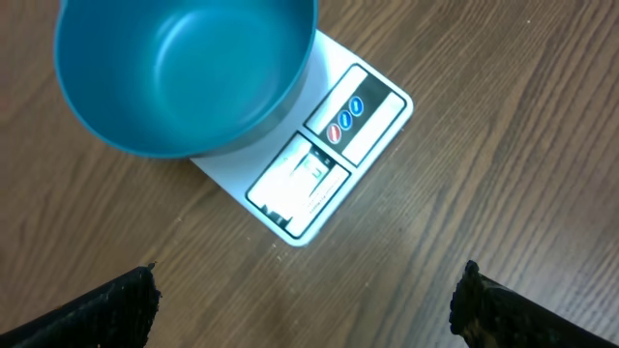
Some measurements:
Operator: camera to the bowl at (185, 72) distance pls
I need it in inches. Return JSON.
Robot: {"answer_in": 10.3}
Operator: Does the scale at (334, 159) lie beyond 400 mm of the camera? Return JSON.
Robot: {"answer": false}
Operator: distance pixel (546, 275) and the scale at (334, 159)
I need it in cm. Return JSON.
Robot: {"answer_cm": 18.0}
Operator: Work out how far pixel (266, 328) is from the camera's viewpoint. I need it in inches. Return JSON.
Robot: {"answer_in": 9.8}
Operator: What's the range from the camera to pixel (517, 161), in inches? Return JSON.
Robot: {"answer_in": 9.8}
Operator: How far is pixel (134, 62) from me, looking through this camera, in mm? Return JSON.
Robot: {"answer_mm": 246}
